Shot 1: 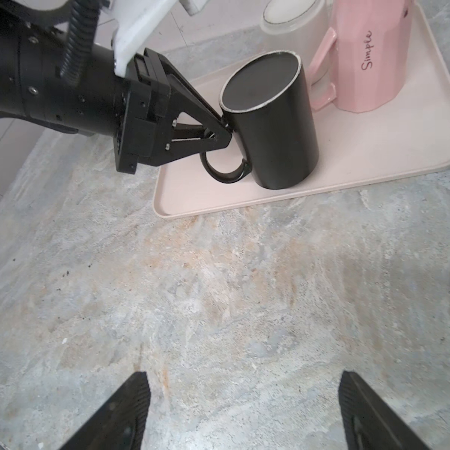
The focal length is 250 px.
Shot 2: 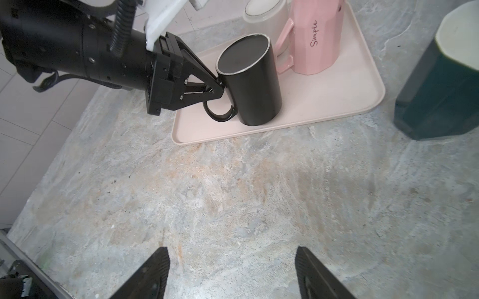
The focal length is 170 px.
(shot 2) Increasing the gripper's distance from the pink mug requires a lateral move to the left.
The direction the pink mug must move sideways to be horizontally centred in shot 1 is left.
